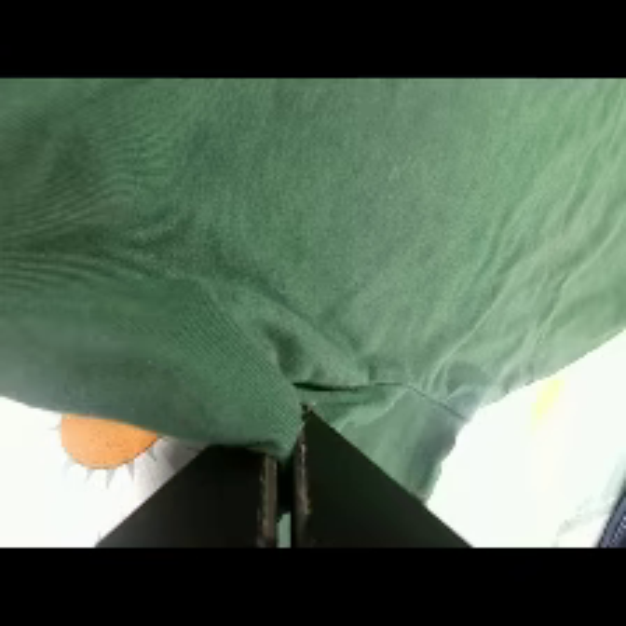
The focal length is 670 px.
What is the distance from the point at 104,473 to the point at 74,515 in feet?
0.05

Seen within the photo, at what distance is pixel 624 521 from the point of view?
2.243ft

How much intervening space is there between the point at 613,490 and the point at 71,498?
1.962 ft

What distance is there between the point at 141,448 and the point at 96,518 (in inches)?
1.00

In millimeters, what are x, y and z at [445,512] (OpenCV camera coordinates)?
(89, 110, 390)

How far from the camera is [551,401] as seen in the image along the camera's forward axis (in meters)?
0.44

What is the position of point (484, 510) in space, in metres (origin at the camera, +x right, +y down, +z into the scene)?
(0.124, 0.120, 0.431)

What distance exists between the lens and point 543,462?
0.47 metres

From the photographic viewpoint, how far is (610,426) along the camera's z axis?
0.55m

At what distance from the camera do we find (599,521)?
0.66 metres

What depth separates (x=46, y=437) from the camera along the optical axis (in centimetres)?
17.8

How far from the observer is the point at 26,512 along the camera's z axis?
0.18 meters

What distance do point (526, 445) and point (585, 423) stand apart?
3.76 inches

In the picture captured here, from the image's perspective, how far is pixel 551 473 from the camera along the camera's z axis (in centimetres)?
49.7

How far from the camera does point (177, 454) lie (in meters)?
0.21

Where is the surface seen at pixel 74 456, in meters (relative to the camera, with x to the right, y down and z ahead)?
(-0.061, 0.037, 0.187)

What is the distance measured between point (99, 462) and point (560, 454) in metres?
0.39

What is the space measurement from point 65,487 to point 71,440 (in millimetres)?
17
